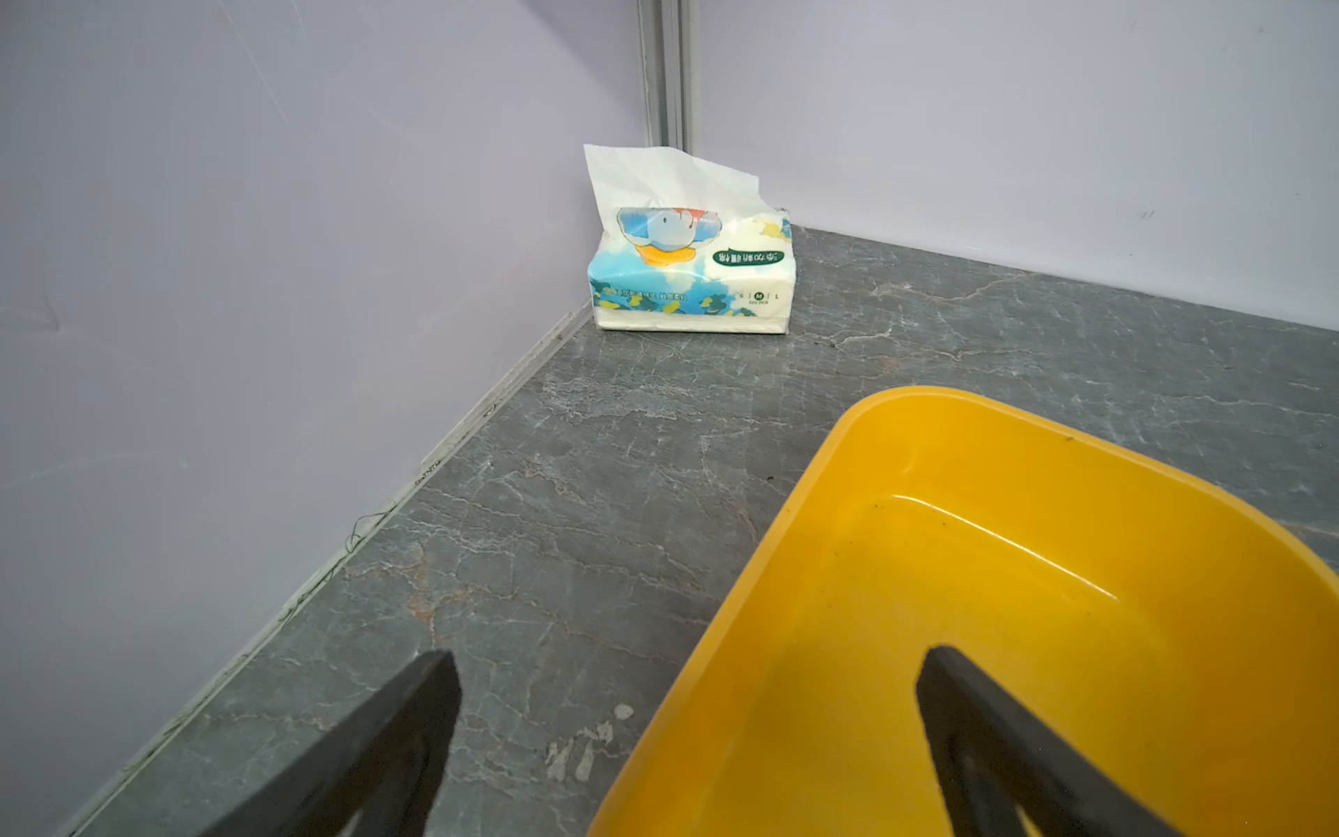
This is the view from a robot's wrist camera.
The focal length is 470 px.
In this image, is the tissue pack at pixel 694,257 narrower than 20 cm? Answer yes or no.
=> yes
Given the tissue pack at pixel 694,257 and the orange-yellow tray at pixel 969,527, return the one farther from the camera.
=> The tissue pack is further away.
